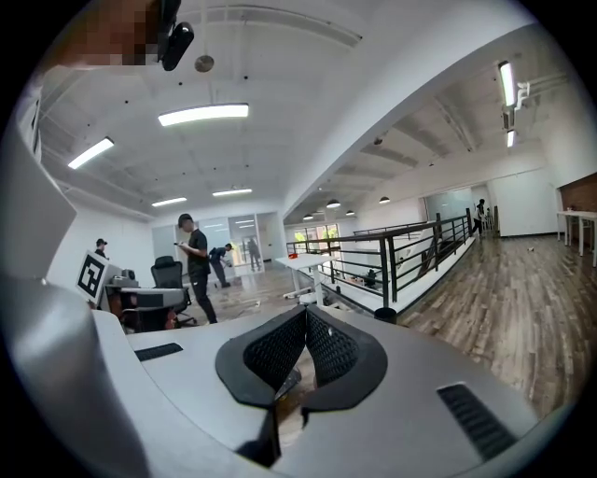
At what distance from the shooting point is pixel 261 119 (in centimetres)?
244.3

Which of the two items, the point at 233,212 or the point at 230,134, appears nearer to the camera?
the point at 230,134

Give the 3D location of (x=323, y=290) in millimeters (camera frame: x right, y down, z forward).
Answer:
(353, 1023, 2613)

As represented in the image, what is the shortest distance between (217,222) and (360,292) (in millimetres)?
5139

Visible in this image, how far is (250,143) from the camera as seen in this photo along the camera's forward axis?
10.367ft

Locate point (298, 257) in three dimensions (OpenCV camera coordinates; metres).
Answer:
(-0.116, 0.327, 2.359)

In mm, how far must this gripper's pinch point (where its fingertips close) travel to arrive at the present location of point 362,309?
1980

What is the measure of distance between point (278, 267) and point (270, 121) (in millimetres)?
4944

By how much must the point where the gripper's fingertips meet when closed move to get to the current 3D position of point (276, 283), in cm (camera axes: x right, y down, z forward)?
(-73.2, 113.3, 342.9)

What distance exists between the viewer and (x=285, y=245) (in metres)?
5.532

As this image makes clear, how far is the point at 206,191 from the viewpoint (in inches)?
178.90

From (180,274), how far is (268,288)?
77.02 inches

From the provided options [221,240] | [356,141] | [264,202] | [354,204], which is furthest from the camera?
[354,204]

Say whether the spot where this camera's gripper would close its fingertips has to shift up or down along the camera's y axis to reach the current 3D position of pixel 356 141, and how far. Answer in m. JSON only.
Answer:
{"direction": "up", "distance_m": 1.205}

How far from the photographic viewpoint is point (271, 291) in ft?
9.615

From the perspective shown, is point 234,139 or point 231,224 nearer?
point 234,139

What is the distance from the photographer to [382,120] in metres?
1.059

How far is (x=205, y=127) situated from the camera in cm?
219.0

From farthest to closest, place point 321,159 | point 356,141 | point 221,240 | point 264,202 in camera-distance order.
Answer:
point 264,202 → point 221,240 → point 321,159 → point 356,141

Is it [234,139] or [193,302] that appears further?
[234,139]

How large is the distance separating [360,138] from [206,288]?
2.682 meters

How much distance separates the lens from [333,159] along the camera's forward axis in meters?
1.928

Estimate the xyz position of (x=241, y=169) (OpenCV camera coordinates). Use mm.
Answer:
(-2155, -2314, 4247)

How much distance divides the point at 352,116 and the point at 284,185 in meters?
3.905

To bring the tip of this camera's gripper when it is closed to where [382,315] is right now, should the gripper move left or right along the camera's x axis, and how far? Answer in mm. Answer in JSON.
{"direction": "right", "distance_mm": 795}

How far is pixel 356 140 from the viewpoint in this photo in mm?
1416

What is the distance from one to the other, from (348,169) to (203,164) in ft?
16.798
